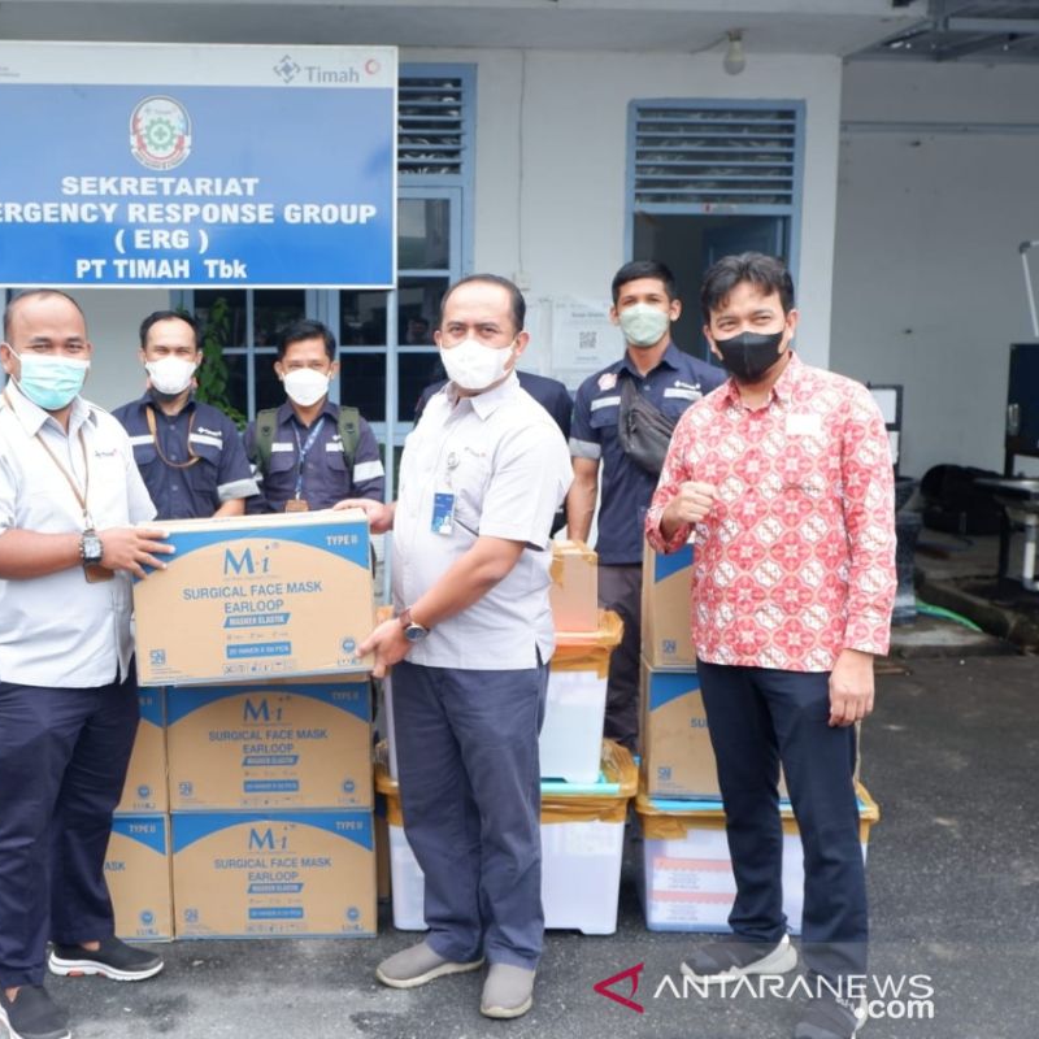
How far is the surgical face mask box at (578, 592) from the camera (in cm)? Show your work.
Edge pixels: (571, 541), (577, 632)
Real size ~ 23.6 cm
Size in pixels = sqrt((577 - 571)**2 + (632 - 541)**2) = 91 px
Focal length ~ 1180 px
Depth = focal length * real size / size in pixels = 1180 * 23.6 / 91 = 306.0 cm
